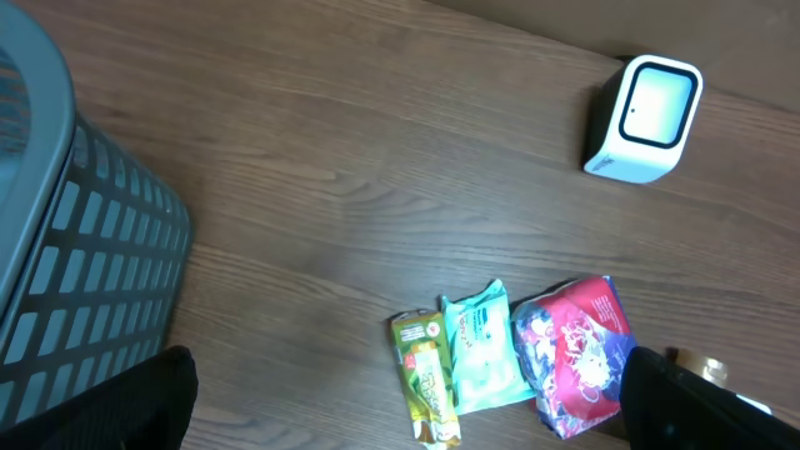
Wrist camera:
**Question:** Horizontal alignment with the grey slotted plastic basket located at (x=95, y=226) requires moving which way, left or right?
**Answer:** Should be left.

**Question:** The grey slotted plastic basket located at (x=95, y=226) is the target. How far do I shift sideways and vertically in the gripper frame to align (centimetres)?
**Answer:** Shift 19.0 cm left and 3.8 cm down.

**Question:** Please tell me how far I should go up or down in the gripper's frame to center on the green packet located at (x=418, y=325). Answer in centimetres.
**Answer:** Go 20.6 cm down.

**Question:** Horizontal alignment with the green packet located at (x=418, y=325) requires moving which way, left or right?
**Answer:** Should be right.

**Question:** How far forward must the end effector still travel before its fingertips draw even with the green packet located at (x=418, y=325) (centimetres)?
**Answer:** Estimated 26.3 cm.

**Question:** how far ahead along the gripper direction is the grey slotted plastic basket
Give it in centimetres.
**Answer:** 15.3 cm from the fingertips.

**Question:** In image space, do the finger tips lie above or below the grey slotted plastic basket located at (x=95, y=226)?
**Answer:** The finger tips appear below the grey slotted plastic basket located at (x=95, y=226) in the image.

